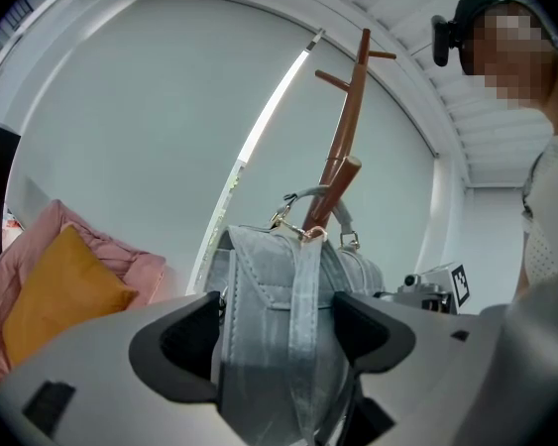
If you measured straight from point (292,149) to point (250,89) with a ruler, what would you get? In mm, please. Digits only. 362
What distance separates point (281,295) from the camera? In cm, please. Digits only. 9.3
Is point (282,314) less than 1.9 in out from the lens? no
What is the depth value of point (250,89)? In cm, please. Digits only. 55.9
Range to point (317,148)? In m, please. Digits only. 0.686
